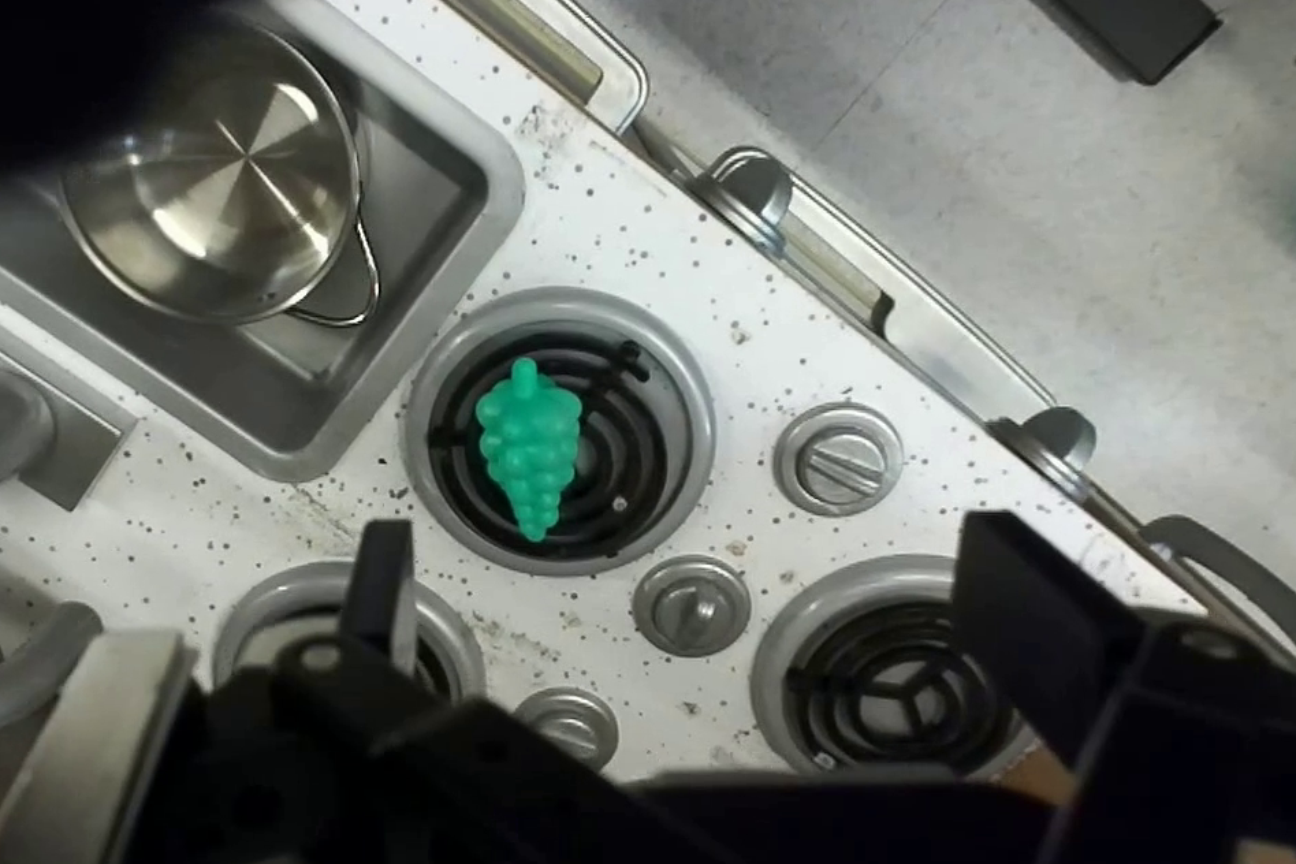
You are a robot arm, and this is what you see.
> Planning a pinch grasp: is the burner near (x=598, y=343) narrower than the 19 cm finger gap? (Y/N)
Y
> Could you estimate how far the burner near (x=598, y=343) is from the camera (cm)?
41.0 cm
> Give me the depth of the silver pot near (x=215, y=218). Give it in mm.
452 mm
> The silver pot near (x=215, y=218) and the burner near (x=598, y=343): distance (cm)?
18.4 cm
